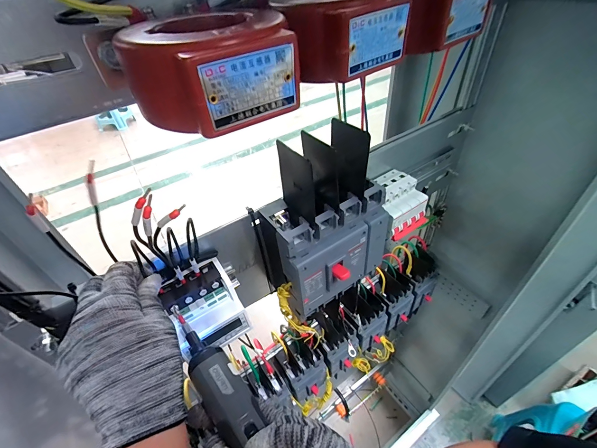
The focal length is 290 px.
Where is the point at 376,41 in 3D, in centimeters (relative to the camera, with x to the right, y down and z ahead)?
(4.6, -10.8, 17.2)

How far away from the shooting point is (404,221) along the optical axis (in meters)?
0.414

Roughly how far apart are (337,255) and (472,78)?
36.8 cm

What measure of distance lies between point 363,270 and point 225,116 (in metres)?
0.314

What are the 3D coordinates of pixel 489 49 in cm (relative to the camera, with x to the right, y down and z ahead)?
(27.6, -25.3, 42.3)

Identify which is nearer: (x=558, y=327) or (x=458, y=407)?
(x=558, y=327)

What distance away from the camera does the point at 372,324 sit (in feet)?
1.983

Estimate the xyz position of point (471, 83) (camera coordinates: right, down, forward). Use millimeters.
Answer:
(275, -224, 465)

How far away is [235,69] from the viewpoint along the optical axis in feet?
0.423

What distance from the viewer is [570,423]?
80.1 cm

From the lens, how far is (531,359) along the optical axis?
1071mm

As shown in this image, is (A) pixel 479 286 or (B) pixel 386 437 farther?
(B) pixel 386 437

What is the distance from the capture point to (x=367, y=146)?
29.5cm

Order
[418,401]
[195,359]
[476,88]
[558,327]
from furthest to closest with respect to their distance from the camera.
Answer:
[418,401]
[558,327]
[476,88]
[195,359]

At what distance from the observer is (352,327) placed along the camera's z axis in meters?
0.584

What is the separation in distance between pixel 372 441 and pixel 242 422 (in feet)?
4.188

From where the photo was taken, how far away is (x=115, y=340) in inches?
8.14

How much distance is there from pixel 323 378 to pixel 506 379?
1020mm

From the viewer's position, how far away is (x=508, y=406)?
123.6 centimetres

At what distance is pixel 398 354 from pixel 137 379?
111.9 centimetres

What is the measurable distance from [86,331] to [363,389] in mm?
1315

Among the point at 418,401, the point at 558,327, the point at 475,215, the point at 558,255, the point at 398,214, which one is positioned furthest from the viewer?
the point at 418,401

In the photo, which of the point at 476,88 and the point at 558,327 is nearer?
the point at 476,88
